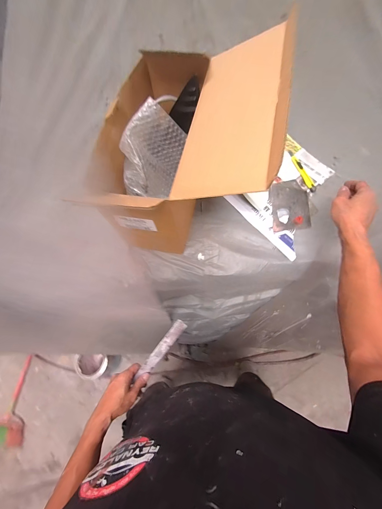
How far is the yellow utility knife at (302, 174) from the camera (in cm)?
61.3
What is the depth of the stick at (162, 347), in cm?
54.8
